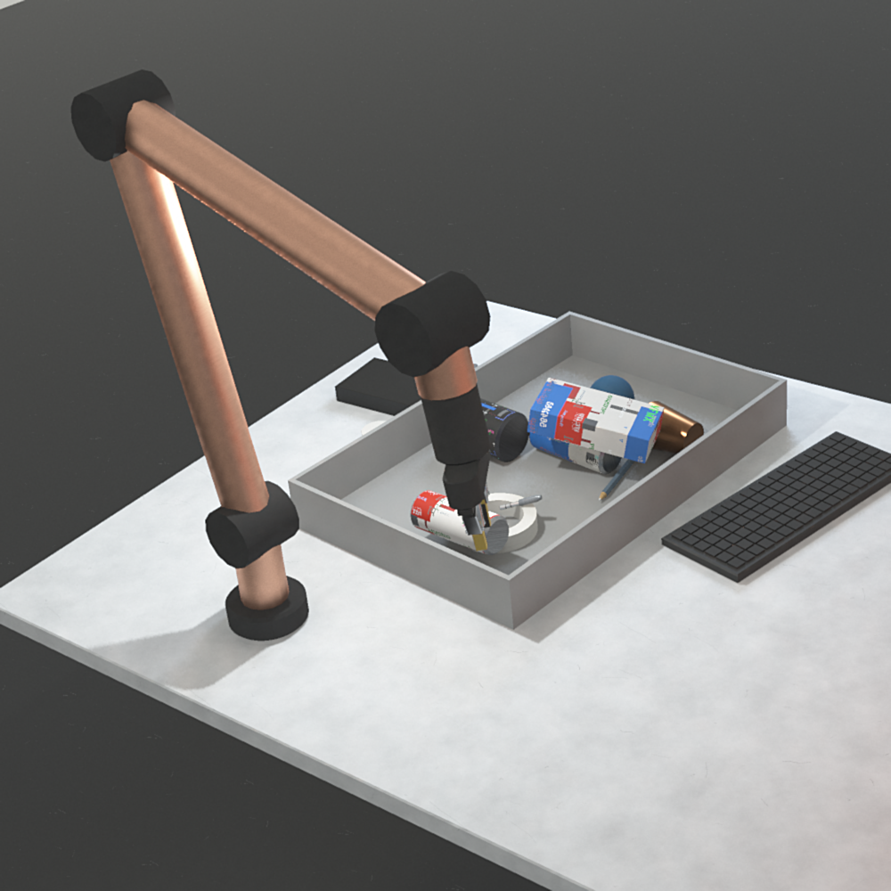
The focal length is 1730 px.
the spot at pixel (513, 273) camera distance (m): 4.45
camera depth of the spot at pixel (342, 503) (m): 2.28
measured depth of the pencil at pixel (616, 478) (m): 2.39
